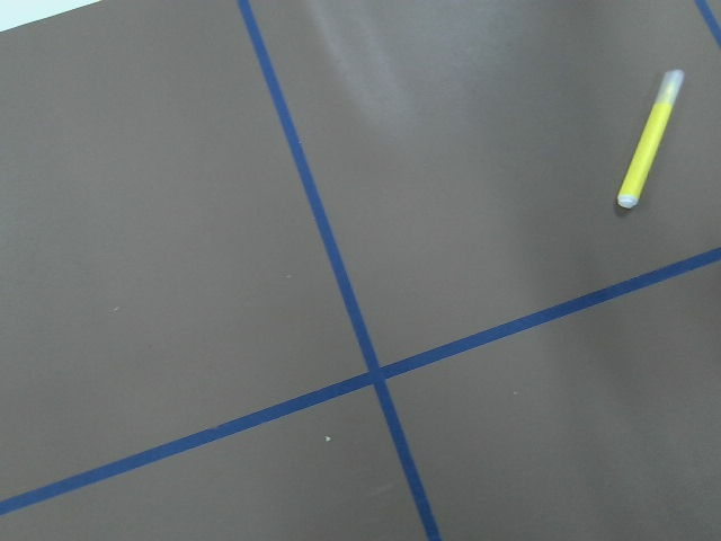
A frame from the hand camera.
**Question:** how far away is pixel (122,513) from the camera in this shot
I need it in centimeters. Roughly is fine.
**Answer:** 41 centimeters

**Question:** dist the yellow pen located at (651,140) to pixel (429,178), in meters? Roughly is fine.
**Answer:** 0.19 meters

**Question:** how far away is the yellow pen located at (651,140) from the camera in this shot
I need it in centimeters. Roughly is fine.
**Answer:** 44 centimeters

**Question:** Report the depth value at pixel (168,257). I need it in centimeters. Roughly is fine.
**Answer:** 44 centimeters

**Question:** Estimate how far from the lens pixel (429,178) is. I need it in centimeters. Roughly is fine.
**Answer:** 45 centimeters

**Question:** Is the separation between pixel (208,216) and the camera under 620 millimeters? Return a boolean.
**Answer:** true

